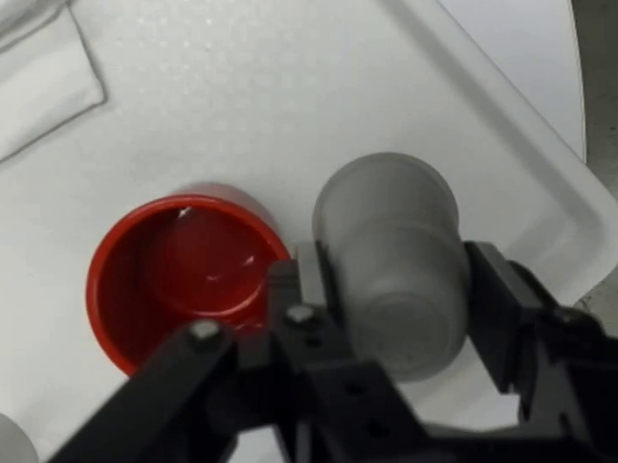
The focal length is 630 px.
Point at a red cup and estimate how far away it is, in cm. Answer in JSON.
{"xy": [188, 253], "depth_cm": 34.6}
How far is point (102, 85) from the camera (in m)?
0.333
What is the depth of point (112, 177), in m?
0.343
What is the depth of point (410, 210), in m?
0.163
